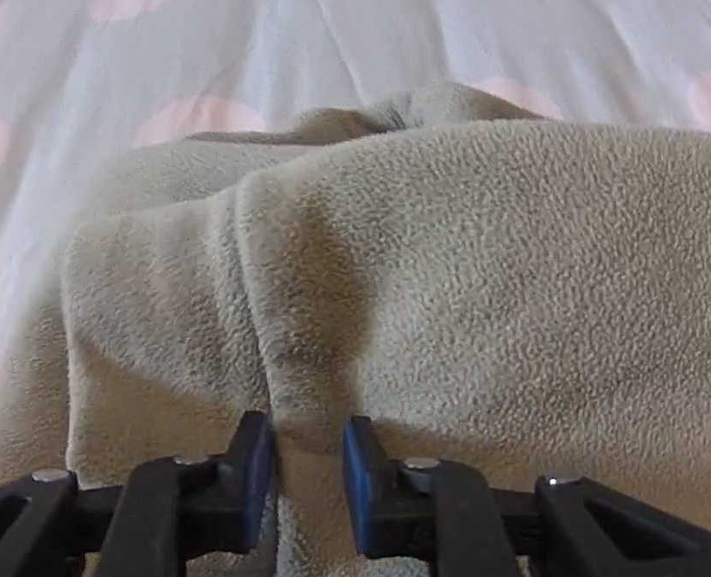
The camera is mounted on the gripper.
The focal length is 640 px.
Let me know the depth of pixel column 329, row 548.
Its depth is about 13.4 cm.
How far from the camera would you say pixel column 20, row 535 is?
Estimated at 7.0 cm.
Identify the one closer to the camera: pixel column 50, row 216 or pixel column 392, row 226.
Pixel column 392, row 226 is in front.
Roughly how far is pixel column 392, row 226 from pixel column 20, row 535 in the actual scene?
Estimated: 10.3 cm.
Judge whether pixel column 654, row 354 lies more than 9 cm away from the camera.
yes
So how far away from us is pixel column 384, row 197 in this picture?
About 14.9 cm.
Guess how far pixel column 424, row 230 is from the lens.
Pixel column 424, row 230 sits about 14.5 cm away.
